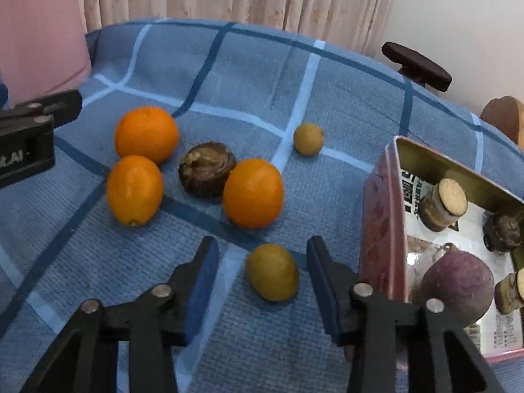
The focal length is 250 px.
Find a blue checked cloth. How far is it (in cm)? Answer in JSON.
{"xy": [227, 73], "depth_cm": 23.4}
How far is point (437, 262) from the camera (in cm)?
10.9
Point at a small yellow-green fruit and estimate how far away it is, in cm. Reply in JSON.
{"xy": [272, 272], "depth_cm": 10.9}
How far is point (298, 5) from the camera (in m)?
1.106
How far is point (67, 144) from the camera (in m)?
0.166
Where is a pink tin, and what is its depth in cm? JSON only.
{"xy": [380, 228], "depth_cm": 12.9}
